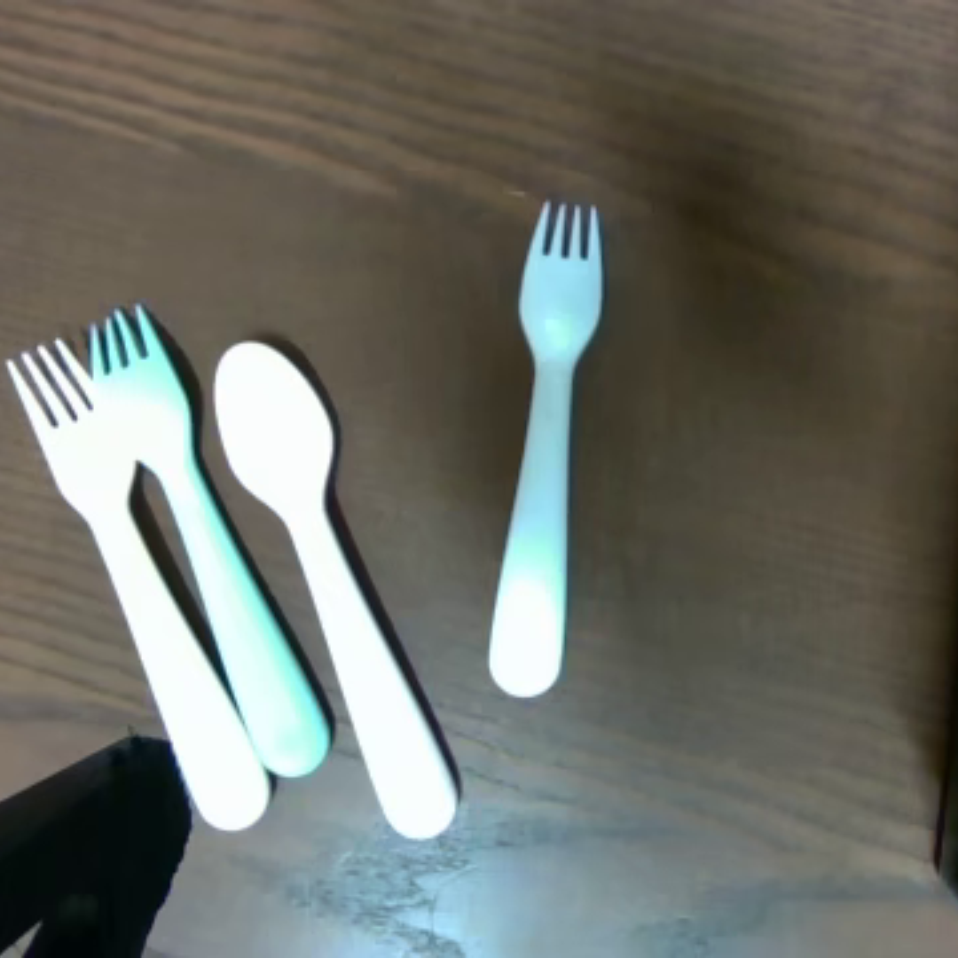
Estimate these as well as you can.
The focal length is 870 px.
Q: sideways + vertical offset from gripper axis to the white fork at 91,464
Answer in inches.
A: It's 5.9 inches to the left and 1.6 inches down in the gripper's frame.
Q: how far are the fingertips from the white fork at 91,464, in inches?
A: My estimate: 9.2 inches.
